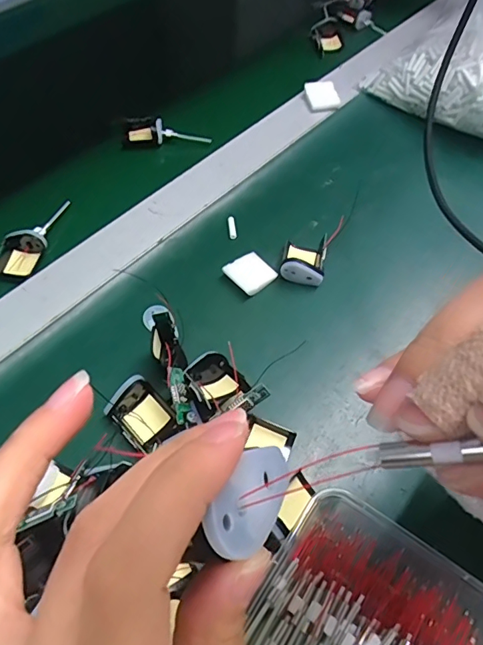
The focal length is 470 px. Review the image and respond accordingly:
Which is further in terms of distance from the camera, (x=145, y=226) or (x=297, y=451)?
(x=145, y=226)

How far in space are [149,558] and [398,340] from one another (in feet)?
1.078

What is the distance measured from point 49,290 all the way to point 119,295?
0.060m

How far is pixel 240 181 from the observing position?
0.467 meters

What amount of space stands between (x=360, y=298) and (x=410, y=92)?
0.261 meters

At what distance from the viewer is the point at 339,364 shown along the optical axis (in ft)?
1.214

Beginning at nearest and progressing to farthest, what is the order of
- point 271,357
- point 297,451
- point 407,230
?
point 297,451
point 271,357
point 407,230

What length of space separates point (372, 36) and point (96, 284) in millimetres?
516

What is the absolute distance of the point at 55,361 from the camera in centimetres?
36.7

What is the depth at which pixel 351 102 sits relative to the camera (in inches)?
21.27

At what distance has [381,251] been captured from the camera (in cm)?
43.1

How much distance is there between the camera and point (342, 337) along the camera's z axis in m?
0.386

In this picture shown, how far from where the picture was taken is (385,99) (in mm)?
536

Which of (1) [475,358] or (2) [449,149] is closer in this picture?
(1) [475,358]

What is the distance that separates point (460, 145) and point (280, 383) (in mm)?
351

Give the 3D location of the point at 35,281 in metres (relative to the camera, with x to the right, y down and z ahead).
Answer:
(-0.173, -0.034, 0.395)

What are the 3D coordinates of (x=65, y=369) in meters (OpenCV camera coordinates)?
(-0.137, 0.037, 0.366)

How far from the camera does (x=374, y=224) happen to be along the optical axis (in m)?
0.451

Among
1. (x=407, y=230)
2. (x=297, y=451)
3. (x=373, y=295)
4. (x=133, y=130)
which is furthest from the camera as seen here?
(x=133, y=130)

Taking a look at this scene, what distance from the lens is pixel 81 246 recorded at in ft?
1.335

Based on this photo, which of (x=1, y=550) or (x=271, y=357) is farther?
(x=271, y=357)

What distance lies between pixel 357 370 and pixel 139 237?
8.84 inches

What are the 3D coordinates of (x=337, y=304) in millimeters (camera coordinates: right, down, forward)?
(83, -15, 404)
